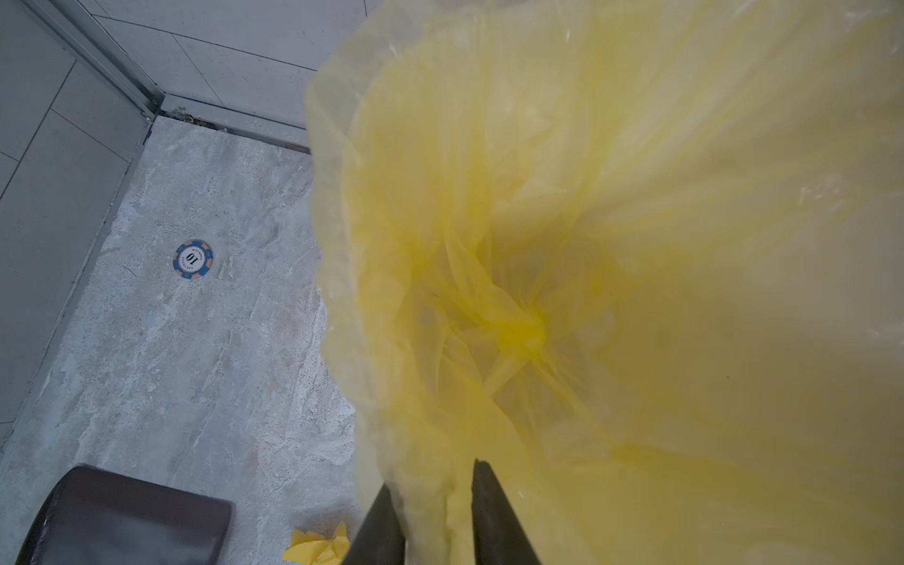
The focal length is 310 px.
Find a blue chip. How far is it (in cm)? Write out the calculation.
Position in the image: (192, 259)
Edges: (173, 264), (212, 254)
Apparent span = √((212 − 173)² + (264 − 254)²) = 40 px
True span ≈ 4.2 cm
Depth = focal length × true span / apparent span = 310 × 4.2 / 40 = 32.5 cm
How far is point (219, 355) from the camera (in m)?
0.330
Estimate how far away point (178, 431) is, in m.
0.316
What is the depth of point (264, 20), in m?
0.278
